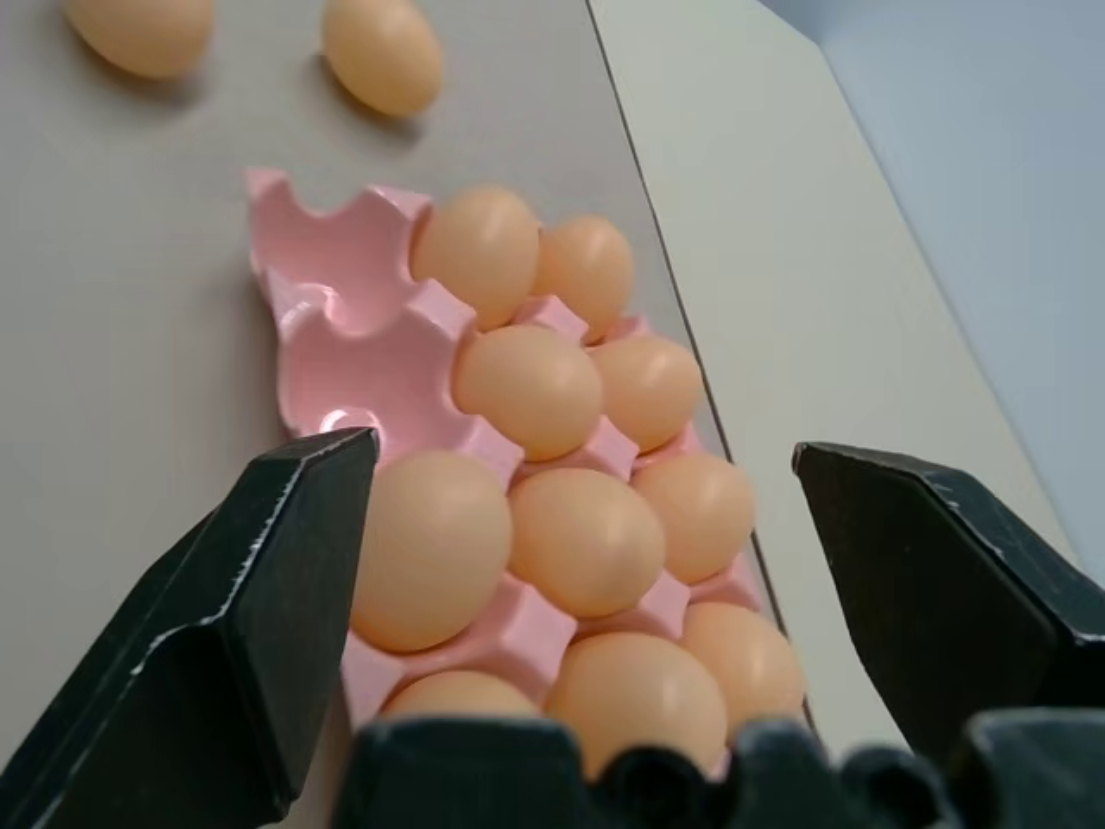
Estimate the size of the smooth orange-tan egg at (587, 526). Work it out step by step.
Actual size ≈ 4.0 cm
Edge pixels: (587, 470), (587, 617)
Size in the image = 617 - 470 = 147 px
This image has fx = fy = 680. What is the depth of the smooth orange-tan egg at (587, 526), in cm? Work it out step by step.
Depth = focal length * actual size / size in the image = 680 * 4.0 / 147 = 18.5 cm
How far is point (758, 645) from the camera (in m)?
0.190
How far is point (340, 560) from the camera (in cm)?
8.4
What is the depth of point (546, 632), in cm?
16.5
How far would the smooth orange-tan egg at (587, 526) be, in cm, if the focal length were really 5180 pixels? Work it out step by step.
Depth = focal length * actual size / size in the image = 5180 * 4.0 / 147 = 141.0 cm
